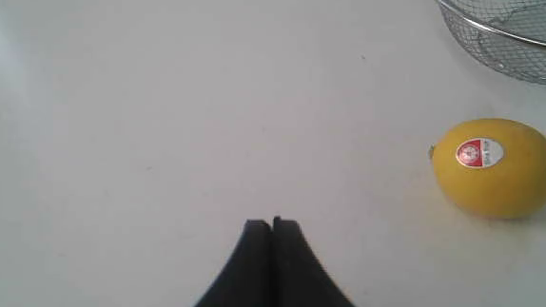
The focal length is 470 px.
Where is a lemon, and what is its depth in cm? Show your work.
Pixel: (497, 166)
Edges: (458, 205), (534, 129)
Size in the image = sqrt((534 - 458)^2 + (205 - 129)^2) = 107 px
True size: about 5.6 cm
Distance from the camera = focal length * true size / size in the image = 470 * 5.6 / 107 = 24.6 cm
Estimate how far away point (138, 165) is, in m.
0.327
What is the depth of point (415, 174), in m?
0.304
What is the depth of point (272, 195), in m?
0.298
